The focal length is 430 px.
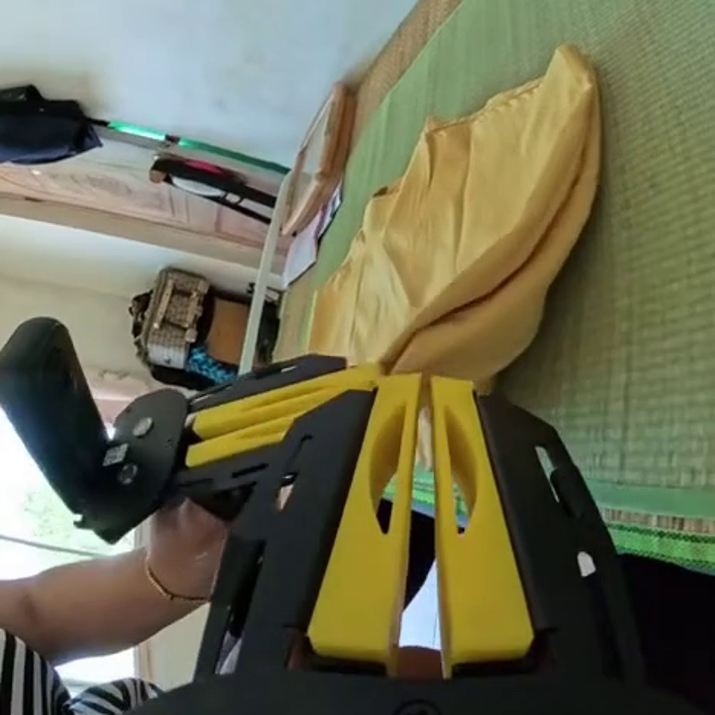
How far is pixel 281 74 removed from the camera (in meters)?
1.189

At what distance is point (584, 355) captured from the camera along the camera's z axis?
27.2 cm

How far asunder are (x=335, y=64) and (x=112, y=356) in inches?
110.89

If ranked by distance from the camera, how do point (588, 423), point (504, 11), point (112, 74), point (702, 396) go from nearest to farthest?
point (702, 396), point (588, 423), point (504, 11), point (112, 74)

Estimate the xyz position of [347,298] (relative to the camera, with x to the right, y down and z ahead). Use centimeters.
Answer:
(-2.0, -10.7, 79.4)

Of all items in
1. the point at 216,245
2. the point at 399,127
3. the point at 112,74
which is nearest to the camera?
the point at 399,127

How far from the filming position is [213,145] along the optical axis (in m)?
1.565

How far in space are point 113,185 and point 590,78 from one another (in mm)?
2234

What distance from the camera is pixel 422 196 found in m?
0.527

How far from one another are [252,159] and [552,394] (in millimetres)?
1659

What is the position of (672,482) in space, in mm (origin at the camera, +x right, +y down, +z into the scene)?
(172, 67, 189)

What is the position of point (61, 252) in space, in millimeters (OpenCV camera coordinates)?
(-2033, -730, 2584)

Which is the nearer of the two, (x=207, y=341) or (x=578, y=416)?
(x=578, y=416)

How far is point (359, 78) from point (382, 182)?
2.106 ft

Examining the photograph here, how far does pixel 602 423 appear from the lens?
0.808 feet

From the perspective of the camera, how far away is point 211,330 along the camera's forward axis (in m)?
2.833

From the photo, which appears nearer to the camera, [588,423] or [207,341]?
[588,423]

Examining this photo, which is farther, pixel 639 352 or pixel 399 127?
pixel 399 127

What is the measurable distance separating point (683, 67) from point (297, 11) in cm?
110.0

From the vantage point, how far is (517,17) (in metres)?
0.448

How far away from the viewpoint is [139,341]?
8.804ft

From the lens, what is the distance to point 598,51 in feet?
0.995

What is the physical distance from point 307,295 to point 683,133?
100.2cm
